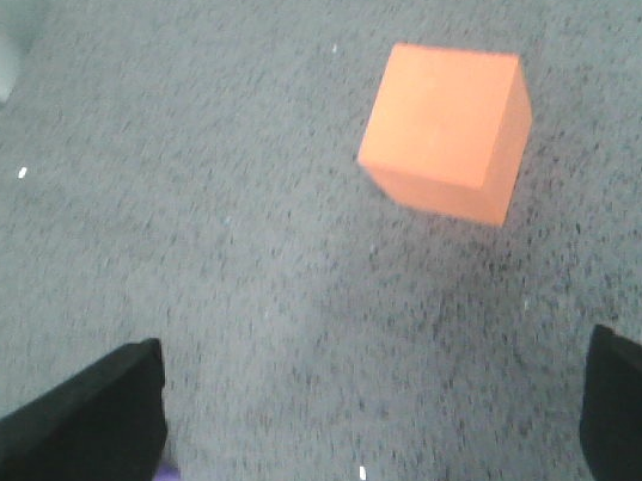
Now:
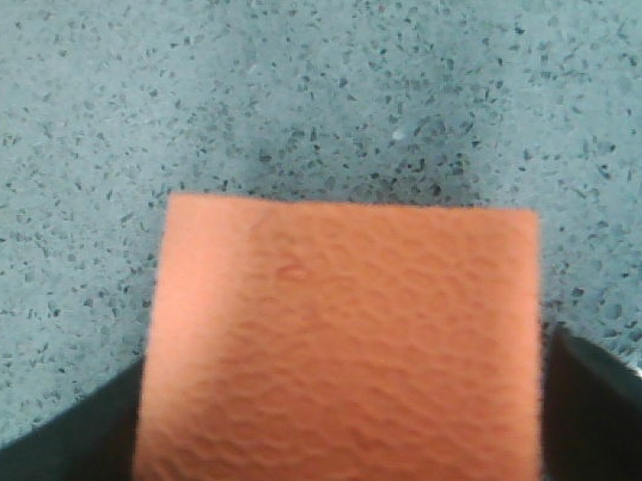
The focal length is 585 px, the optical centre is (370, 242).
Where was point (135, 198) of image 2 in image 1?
[356, 85]
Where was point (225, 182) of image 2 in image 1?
hidden
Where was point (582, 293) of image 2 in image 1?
[564, 136]
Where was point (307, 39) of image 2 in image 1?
[451, 14]
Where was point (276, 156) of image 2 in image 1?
hidden
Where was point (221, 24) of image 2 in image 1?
[409, 5]
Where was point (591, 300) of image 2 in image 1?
[568, 139]
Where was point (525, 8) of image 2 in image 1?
[561, 4]
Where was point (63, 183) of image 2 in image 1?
[322, 77]
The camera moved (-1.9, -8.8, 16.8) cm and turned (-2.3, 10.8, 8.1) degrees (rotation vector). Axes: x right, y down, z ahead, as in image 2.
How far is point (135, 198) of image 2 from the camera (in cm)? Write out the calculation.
In image 1: (356, 85)
Lens distortion: small
Corrected for the turn = (356, 85) rotated by (2.3, -10.8, -8.1) degrees = (218, 67)
Parallax in y = 67 - 198 = -131 px
Pixels from centre = 67 - 242 = -175 px
Depth = (focal length · move down - pixels from centre · move ahead) / parallax = (585 · (-8.8) - (-175) · 16.8) / (-131) = (-5148 - (-2940)) / (-131) = -2208 / (-131) = 16.9 cm
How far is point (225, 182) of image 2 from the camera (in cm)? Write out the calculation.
In image 1: hidden, so can't triangulate
Depth by eye ≈ 16.6 cm
